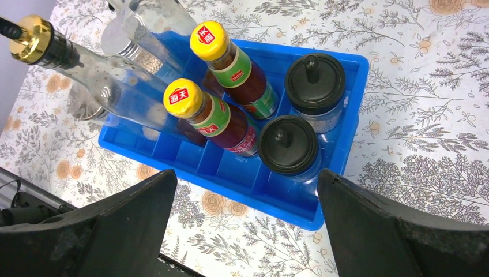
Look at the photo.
(1) Along the approach axis only, how far from the fingertips to the blue tray at pixel column 233, row 175? I need it in inches. Roughly is fine.
Solution: 5
(2) Is the grey-lidded jar at pixel column 315, row 76 at a distance of less than 2.9 inches from the tips of the gripper fingers? Return a boolean.
Solution: False
(3) Straight-line distance, gripper fingertips to the bottle at pixel column 238, row 73? I need it in inches. Roughly is fine.
Solution: 5
